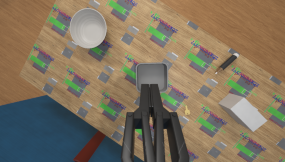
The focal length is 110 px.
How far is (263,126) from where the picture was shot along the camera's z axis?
42.4 cm

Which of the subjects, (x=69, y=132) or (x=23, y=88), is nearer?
(x=69, y=132)

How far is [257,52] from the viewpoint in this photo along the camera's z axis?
1219mm

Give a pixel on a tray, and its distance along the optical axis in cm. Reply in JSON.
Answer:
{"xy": [152, 75], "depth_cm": 43.6}

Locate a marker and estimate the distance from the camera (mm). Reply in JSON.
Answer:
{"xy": [227, 62], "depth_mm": 395}

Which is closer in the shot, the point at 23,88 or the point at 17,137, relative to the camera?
the point at 17,137

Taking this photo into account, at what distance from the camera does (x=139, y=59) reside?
0.437m

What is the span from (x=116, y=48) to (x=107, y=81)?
0.464ft

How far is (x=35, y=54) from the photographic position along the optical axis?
1.543 feet

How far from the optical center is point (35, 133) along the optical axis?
491mm

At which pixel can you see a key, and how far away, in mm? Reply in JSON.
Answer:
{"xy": [186, 111], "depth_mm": 439}

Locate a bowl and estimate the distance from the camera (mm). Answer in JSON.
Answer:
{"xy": [88, 28], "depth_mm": 437}

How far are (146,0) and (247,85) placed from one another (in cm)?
51.2

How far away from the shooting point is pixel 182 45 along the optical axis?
419mm

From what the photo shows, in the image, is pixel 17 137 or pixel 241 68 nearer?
pixel 241 68

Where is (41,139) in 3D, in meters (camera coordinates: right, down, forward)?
(-0.459, 0.263, 0.483)

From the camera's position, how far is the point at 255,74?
1.339 feet

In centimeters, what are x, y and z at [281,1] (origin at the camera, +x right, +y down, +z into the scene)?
(150.6, -86.1, 115.2)

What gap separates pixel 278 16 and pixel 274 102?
57.88 inches

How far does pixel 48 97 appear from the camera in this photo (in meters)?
0.723

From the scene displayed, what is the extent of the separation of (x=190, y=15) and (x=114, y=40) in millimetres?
1203

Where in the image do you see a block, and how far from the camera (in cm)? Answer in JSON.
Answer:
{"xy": [242, 112], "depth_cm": 35.9}
